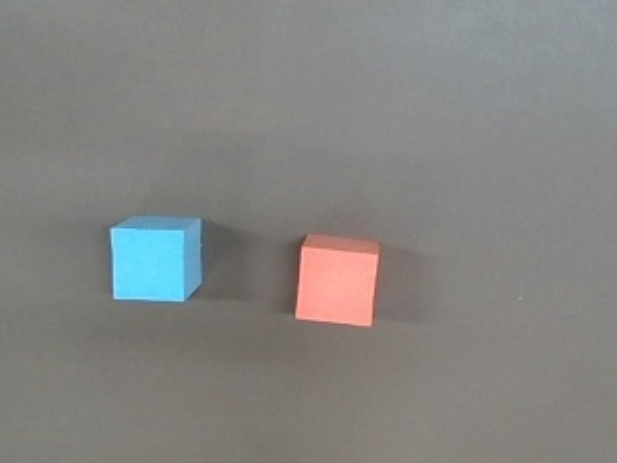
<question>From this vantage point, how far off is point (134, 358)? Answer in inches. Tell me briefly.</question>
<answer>From the lens, point (134, 358) is about 28.3 in away.</answer>
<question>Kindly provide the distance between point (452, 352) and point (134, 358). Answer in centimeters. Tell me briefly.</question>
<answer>The straight-line distance between point (452, 352) and point (134, 358) is 28.5 cm.</answer>
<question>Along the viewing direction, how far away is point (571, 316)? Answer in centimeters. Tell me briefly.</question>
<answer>The z-distance from the camera to point (571, 316) is 67.2 cm.</answer>
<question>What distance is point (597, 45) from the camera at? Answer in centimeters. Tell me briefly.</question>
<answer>Point (597, 45) appears at a camera distance of 62.9 cm.</answer>
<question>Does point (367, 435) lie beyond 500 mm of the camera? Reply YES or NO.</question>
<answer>YES</answer>
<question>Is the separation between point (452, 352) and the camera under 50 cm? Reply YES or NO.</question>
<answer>NO</answer>
